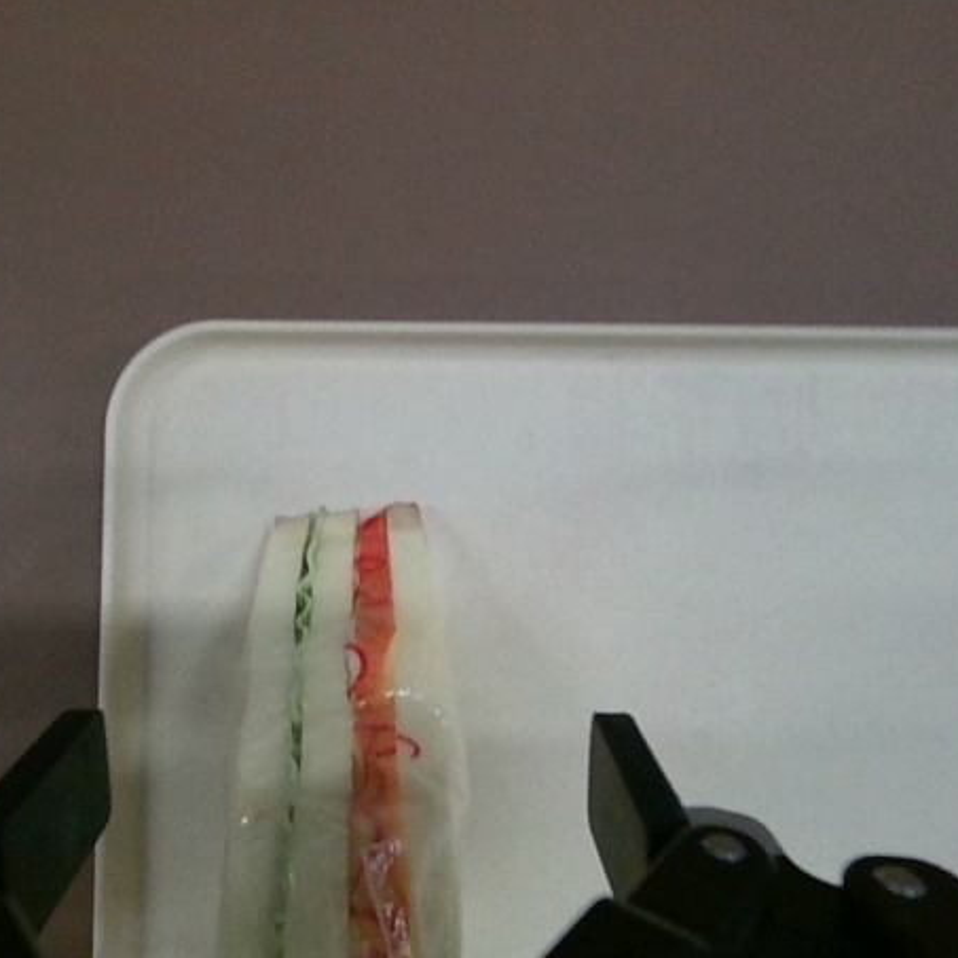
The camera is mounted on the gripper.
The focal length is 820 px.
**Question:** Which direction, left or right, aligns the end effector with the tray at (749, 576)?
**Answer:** right

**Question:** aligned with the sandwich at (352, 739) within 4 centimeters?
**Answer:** yes

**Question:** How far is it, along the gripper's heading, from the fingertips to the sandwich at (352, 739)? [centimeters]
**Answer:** 3.1

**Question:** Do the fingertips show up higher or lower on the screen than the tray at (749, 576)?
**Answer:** lower

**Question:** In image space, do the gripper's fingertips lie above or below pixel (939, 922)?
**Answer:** above

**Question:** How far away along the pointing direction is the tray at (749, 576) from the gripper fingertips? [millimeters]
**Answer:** 105

